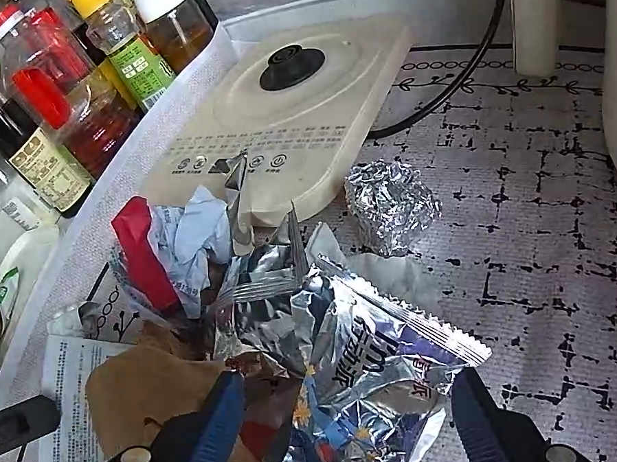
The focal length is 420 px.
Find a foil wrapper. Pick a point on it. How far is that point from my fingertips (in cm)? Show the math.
Where the fingertips would meet: at (349, 382), depth ~ 12.9 cm
Foil wrapper: at (389, 200), depth ~ 19.7 cm
Forward = object depth - fingertip depth = 19.7 - 12.9 = 6.8 cm
Right of the fingertips ~ 1.9 cm
Down from the fingertips ~ -6.8 cm
Straight-line distance = sqrt(forward**2 + right**2 + down**2) = sqrt(6.8**2 + 1.9**2 + (-6.8)**2) = 9.8 cm
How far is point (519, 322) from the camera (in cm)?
17.7
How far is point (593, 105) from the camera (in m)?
0.227
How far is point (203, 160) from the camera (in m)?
0.284
